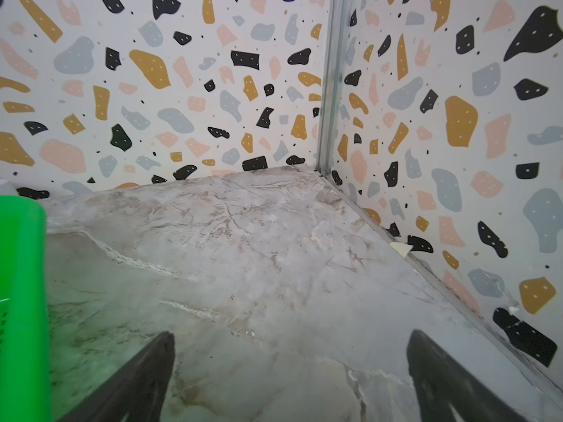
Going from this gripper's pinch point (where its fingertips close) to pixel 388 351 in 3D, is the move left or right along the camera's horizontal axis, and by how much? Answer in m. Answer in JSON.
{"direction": "right", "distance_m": 0.096}

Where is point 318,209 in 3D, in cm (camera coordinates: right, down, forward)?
(6.4, -0.3, 40.3)

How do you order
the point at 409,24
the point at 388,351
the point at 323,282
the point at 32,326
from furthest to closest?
1. the point at 409,24
2. the point at 323,282
3. the point at 388,351
4. the point at 32,326

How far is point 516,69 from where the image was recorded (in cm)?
23.2

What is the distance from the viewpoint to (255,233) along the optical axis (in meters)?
0.350

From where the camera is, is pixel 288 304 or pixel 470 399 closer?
pixel 470 399

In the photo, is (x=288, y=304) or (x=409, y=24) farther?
(x=409, y=24)

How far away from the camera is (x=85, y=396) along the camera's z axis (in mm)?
189

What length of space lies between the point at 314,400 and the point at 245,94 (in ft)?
1.524

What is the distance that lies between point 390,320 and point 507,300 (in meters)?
0.160

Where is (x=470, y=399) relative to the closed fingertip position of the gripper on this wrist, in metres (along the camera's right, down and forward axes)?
(0.047, -0.003, -0.034)

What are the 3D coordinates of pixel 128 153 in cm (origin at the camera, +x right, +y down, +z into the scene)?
(-28.4, -10.1, 45.3)

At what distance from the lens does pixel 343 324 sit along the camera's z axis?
0.236 meters

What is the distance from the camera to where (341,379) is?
0.197 metres

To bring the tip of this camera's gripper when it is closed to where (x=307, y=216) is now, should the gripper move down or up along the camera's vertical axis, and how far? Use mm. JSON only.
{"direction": "up", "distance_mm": 41}

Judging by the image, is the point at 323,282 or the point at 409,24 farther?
the point at 409,24

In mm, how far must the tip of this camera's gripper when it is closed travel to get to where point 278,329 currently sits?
149

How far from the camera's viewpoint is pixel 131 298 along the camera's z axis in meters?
0.261

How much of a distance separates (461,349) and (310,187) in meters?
0.321

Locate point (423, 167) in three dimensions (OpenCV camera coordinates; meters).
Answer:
(0.216, -0.062, 0.347)

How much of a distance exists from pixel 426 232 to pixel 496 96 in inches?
7.34

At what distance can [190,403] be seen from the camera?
18.5cm

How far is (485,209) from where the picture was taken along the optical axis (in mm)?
277

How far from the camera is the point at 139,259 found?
307mm

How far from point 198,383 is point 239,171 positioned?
0.408m

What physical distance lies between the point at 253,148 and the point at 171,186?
185 mm

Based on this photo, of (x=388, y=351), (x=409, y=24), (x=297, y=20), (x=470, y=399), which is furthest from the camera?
(x=297, y=20)
